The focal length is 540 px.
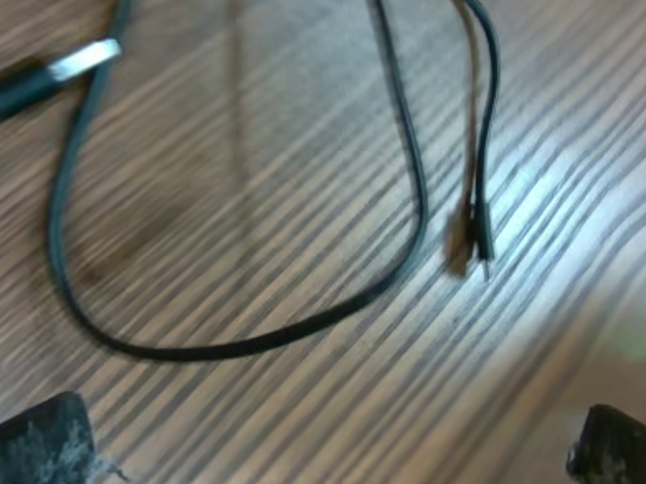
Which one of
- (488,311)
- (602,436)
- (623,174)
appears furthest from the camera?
(623,174)

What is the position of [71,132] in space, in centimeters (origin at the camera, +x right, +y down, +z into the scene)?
(-5.9, -2.6, 12.7)

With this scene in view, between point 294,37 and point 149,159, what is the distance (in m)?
0.053

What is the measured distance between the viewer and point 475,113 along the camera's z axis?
180 millimetres

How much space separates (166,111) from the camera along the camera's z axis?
5.35 inches

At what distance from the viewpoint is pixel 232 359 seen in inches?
5.80

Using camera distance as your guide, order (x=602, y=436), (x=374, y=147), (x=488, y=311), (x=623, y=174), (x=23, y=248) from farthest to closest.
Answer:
(x=623, y=174) > (x=488, y=311) > (x=374, y=147) > (x=23, y=248) > (x=602, y=436)

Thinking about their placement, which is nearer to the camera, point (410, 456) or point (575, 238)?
point (410, 456)

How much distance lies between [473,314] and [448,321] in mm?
11

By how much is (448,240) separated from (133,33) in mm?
112

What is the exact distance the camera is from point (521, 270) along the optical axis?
19.4cm

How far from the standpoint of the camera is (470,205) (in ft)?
0.595

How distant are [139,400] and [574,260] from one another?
16.4 cm

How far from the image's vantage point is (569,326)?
0.678 ft

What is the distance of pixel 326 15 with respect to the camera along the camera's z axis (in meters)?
0.154

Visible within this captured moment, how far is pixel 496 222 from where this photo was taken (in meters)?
0.187

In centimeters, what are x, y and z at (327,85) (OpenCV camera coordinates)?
(0.2, -4.6, 15.5)

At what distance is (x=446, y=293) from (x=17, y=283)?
124 mm

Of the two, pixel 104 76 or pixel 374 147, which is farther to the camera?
pixel 374 147

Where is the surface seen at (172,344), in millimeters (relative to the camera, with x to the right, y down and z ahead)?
(-39, 26, 140)

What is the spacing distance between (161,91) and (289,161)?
38mm

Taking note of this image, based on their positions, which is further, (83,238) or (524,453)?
(524,453)

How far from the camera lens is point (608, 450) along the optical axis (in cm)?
8.5
